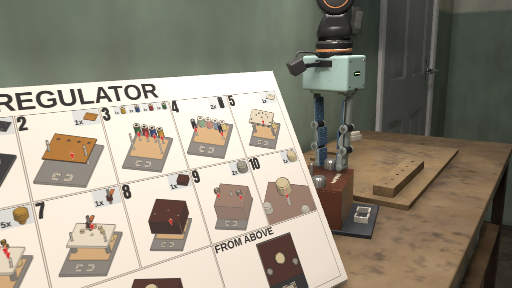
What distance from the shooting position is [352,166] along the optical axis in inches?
39.90

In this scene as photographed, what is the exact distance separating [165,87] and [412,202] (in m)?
0.52

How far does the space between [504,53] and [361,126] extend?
61.10 inches

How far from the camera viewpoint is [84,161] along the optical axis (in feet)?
1.38

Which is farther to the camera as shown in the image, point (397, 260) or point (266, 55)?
point (266, 55)

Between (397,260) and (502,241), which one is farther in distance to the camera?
(502,241)

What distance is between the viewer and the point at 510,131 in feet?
8.51

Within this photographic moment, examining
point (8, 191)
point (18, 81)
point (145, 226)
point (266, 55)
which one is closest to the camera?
point (8, 191)

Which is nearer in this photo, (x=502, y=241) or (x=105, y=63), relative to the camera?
(x=105, y=63)

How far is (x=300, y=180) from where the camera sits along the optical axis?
1.813 ft

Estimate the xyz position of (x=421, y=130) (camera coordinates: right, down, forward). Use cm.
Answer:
(92.5, -7.5, 232.6)

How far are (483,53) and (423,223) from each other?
231.1 centimetres

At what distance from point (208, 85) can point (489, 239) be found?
1065 mm

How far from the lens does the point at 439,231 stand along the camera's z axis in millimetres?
677

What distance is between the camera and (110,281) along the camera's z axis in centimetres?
39.4

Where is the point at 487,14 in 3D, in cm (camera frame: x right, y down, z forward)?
(141.5, -79.1, 254.4)

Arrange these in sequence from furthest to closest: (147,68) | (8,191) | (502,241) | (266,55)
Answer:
(502,241) > (266,55) > (147,68) > (8,191)

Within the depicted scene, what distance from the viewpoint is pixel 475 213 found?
0.74m

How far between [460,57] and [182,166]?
2.67m

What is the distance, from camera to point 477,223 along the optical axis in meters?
0.70

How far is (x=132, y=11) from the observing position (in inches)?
26.74

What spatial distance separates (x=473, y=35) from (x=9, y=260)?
9.368ft

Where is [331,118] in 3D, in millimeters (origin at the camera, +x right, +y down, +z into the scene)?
(244, -82, 1344)
